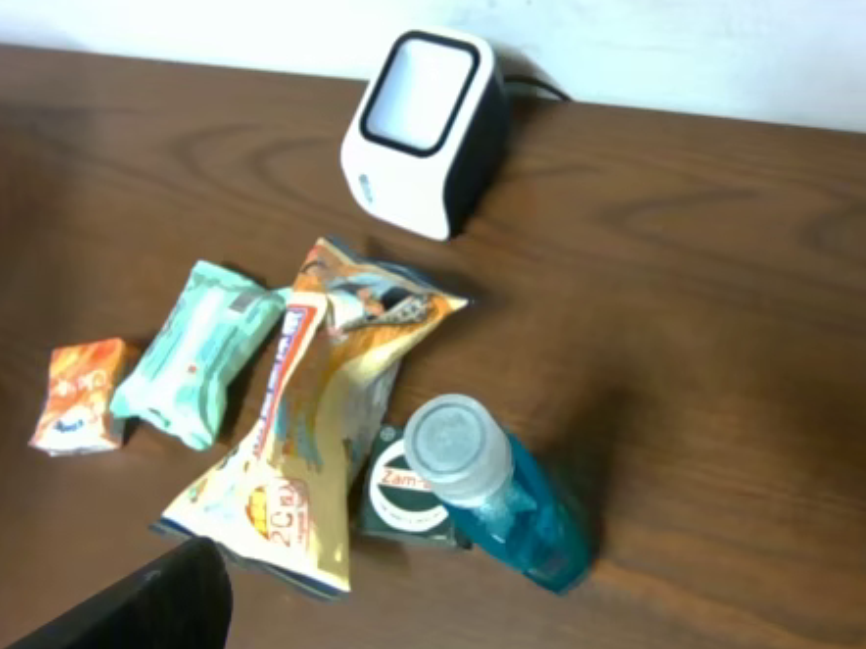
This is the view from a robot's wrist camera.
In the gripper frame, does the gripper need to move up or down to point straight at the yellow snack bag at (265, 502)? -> Down.
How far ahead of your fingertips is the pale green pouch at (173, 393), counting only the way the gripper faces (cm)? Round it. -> 28 cm.
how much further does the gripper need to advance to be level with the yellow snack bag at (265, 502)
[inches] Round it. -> 7 in.
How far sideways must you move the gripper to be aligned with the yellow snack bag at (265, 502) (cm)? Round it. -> Left by 13 cm.
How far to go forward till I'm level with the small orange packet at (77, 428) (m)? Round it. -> 0.28 m.
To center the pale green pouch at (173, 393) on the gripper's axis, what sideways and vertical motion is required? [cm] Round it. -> Left by 23 cm, down by 12 cm.
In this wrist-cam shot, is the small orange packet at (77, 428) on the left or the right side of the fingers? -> Left.
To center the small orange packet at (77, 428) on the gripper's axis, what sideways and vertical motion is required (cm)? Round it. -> Left by 30 cm, down by 15 cm.
